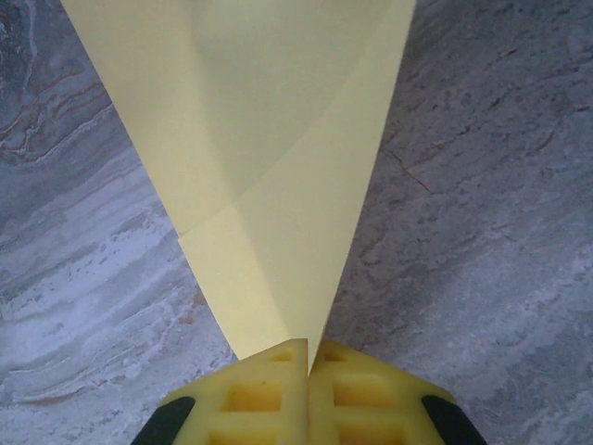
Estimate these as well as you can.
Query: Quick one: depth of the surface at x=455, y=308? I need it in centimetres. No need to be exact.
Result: About 10 cm.
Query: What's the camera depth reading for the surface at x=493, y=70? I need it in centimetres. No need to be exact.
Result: About 10 cm.
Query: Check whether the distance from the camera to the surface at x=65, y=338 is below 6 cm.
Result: No.
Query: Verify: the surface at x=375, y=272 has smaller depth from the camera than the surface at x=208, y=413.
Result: No.
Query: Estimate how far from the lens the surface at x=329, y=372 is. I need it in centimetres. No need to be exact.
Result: About 7 cm.
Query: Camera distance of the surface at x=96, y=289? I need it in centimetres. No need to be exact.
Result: About 12 cm.
